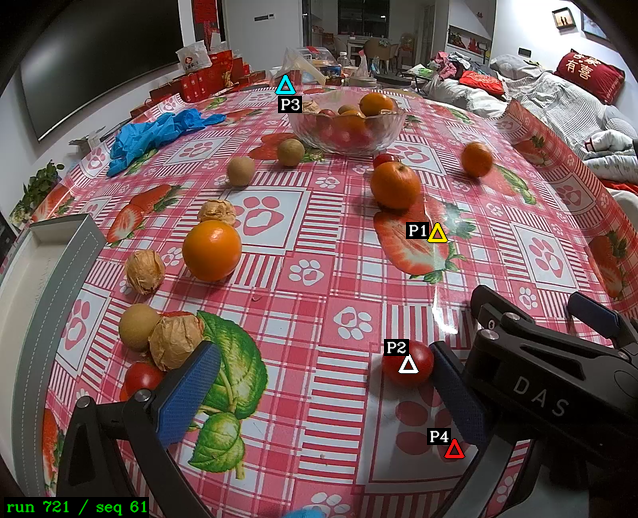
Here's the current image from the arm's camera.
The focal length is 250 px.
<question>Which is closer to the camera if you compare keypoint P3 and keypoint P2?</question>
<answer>Should be keypoint P2.</answer>
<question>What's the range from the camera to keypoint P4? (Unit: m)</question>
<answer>It's about 0.081 meters away.</answer>
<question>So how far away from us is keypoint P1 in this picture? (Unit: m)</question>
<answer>It's 0.162 meters away.</answer>
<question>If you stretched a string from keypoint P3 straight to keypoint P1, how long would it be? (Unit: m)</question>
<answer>The distance is about 0.689 meters.</answer>
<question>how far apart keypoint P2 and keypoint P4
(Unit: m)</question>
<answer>Around 0.054 meters.</answer>
